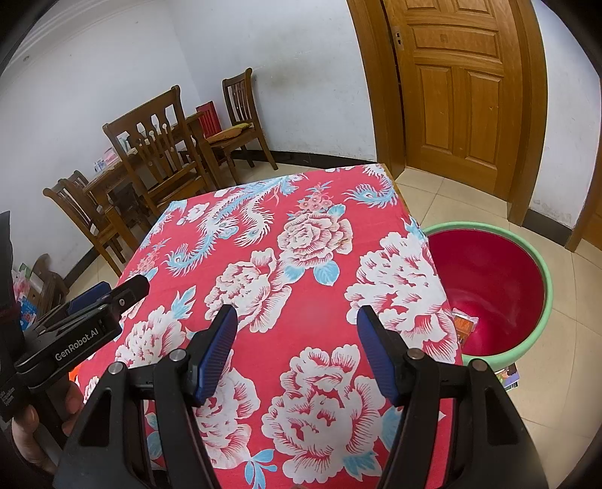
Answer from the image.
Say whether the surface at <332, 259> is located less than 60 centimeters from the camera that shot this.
yes
